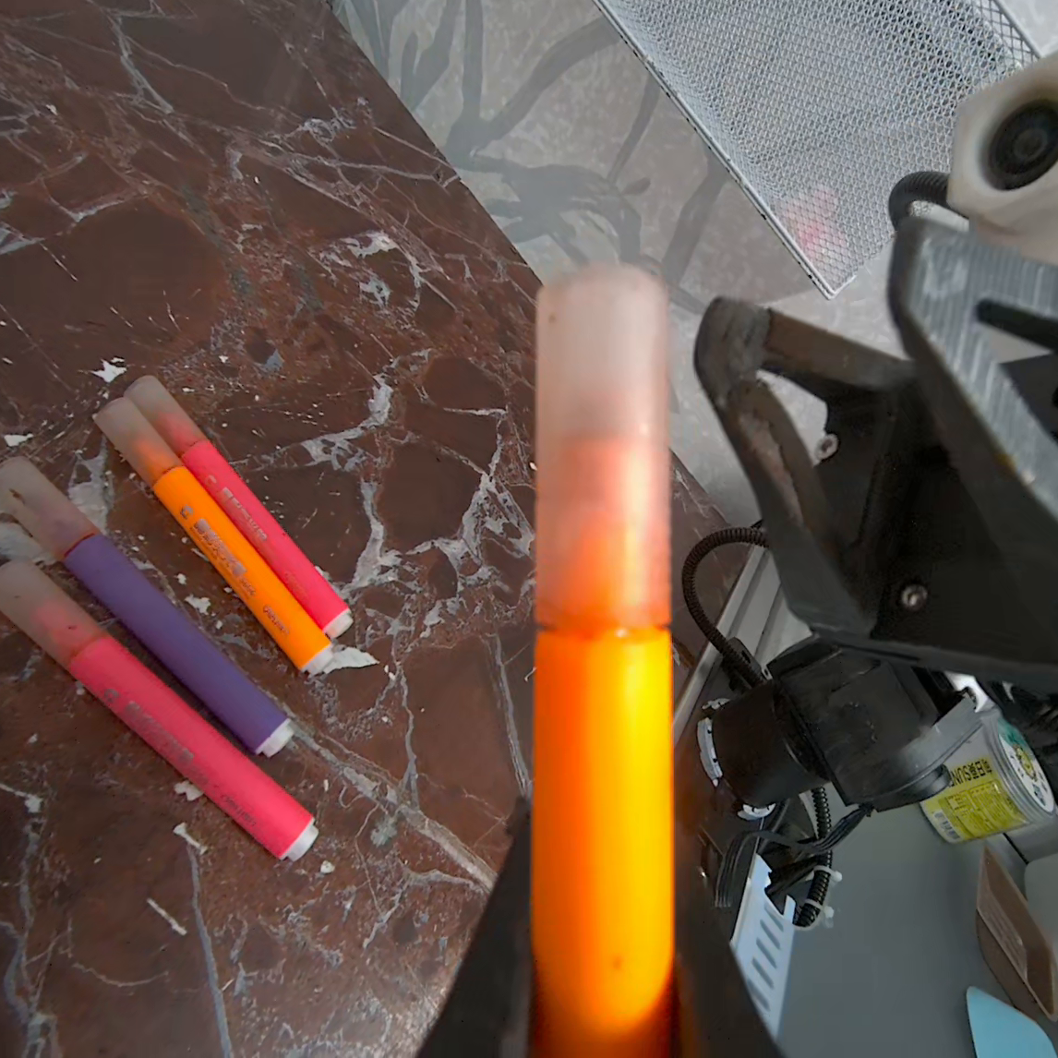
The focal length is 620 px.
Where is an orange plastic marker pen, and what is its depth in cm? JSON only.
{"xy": [603, 698], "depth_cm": 6.2}
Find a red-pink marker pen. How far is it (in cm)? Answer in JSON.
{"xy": [25, 594], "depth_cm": 20.5}
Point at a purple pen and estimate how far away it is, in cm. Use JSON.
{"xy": [30, 498], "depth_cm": 22.0}
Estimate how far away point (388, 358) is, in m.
0.404
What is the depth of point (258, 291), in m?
0.359
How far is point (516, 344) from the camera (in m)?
0.520
